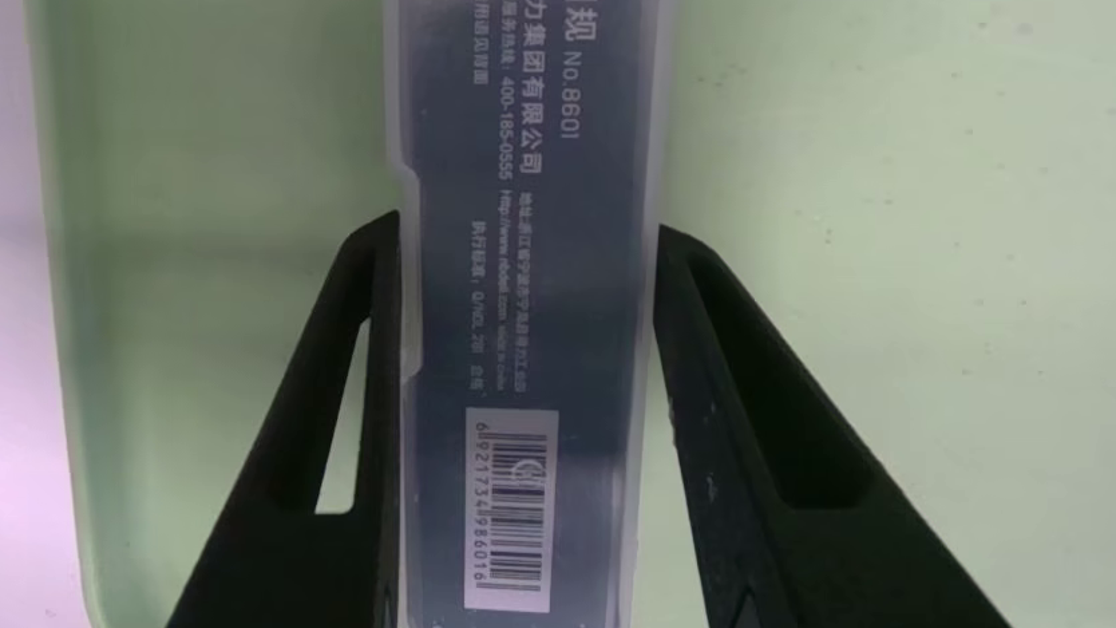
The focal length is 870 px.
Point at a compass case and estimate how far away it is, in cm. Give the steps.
Pixel: (530, 189)
Edge pixels: (403, 217), (652, 225)
Span in pixels = √((652 − 403)² + (225 − 217)²) = 249 px
Physical span ≈ 3.8 cm
Distance = focal length × physical span ÷ span in pixels = 870 × 3.8 ÷ 249 = 13.3 cm
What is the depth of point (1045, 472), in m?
0.14
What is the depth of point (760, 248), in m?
0.13
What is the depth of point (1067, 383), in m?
0.14
